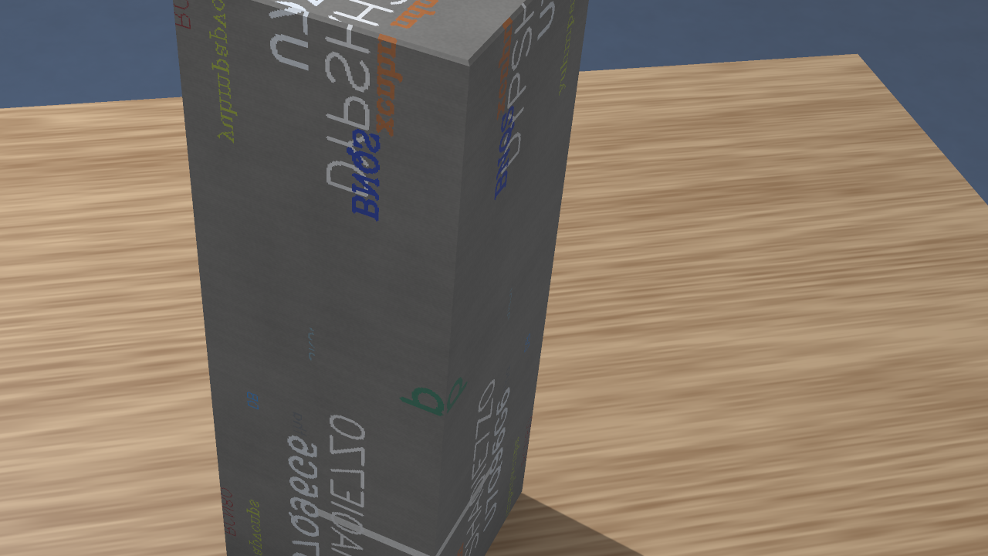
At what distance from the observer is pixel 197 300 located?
500 mm

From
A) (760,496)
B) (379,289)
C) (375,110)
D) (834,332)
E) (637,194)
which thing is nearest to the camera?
(375,110)

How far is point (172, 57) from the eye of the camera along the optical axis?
187.9cm

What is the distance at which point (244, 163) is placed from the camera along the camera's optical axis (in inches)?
11.68

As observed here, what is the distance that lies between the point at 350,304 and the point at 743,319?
0.810 feet

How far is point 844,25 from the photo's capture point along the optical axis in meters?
2.110

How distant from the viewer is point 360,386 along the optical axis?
326 mm

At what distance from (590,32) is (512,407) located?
1.707m

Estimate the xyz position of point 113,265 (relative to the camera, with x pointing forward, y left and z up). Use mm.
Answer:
(512, 153, 5)

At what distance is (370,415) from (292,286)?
0.041 metres

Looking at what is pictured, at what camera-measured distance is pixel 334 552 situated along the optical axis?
375 millimetres

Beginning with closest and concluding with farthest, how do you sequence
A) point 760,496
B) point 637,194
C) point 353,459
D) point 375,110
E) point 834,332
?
point 375,110 < point 353,459 < point 760,496 < point 834,332 < point 637,194

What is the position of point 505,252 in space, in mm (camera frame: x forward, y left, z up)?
(321, -3, 6)

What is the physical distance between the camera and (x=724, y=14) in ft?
6.914

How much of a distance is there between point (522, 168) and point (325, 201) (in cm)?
5.0

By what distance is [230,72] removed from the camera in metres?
0.282

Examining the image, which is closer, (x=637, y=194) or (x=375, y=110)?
(x=375, y=110)

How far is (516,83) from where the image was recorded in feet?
0.936

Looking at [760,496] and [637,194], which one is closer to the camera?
[760,496]

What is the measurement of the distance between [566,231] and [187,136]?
0.272m

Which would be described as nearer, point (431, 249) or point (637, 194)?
point (431, 249)

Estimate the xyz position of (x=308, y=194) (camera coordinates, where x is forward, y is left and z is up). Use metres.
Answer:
(0.294, 0.043, 0.019)

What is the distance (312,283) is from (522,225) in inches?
2.22
